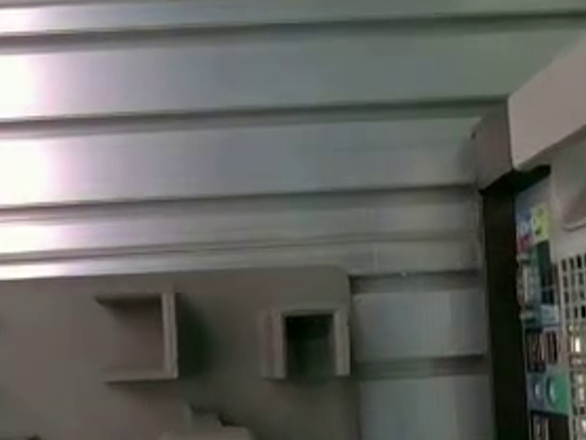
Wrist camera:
The spot at (28, 13) appears at a camera distance of 39.1 centimeters.
The Euclidean distance from the spot at (76, 55) to the spot at (28, 85) measures 2.6 centimeters.
The vector from the spot at (209, 201) to the spot at (28, 13) has a length of 12.0 centimeters.
